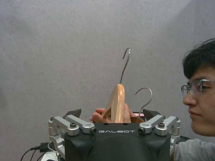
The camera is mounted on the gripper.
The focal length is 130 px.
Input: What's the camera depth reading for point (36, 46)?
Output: From the lens, point (36, 46) is about 93.1 cm away.
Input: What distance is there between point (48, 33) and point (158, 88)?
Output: The distance of point (48, 33) from point (158, 88) is about 95.8 cm.
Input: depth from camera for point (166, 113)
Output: Point (166, 113) lies at roughly 111.9 cm from the camera.
